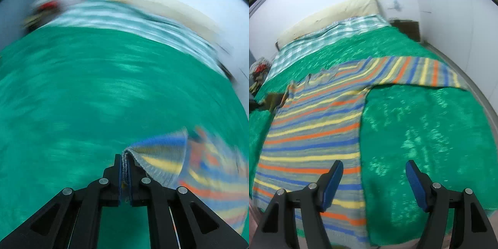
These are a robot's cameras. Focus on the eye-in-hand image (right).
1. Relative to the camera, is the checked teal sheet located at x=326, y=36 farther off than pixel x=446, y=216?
Yes
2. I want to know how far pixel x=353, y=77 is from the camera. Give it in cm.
33.5 cm
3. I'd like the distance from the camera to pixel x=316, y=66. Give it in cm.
51.6 cm
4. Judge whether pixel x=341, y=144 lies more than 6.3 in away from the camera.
Yes
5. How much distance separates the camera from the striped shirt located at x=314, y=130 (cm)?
24.9 cm
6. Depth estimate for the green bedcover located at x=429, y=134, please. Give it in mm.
186 mm
